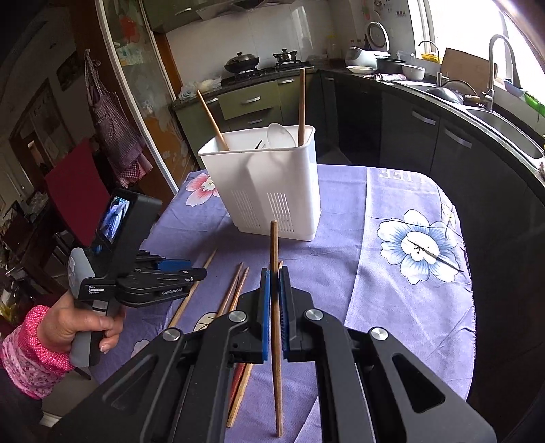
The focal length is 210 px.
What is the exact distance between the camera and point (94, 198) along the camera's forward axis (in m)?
0.956

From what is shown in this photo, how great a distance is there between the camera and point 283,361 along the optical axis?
0.202m

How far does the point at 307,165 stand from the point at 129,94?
1.263 meters

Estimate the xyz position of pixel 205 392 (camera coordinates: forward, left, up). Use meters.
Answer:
(0.042, 0.018, -0.046)

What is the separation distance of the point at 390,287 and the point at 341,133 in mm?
1599

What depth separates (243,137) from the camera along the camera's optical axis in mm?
271

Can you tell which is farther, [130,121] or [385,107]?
[130,121]

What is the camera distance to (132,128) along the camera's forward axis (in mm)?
998

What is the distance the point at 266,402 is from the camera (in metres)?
0.170

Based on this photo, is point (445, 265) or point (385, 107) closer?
point (445, 265)

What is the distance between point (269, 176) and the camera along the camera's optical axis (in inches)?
9.31

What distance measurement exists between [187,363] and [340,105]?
1652mm

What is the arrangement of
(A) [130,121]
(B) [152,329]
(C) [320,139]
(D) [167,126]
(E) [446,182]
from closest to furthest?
(B) [152,329] < (E) [446,182] < (A) [130,121] < (D) [167,126] < (C) [320,139]

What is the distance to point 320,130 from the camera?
5.860 feet

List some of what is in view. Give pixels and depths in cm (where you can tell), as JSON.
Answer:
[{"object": "purple flowered cloth", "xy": [392, 307], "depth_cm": 21.2}, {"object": "brown chopstick", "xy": [273, 245]}, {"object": "white spoon", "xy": [279, 136], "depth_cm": 20.2}, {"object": "pink sleeve", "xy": [33, 353]}, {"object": "holder", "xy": [273, 184], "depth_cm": 24.5}]

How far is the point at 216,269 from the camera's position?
31.4cm

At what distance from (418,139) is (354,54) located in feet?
2.945

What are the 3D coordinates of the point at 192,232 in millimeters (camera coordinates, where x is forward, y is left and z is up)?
(386, 150, -15)
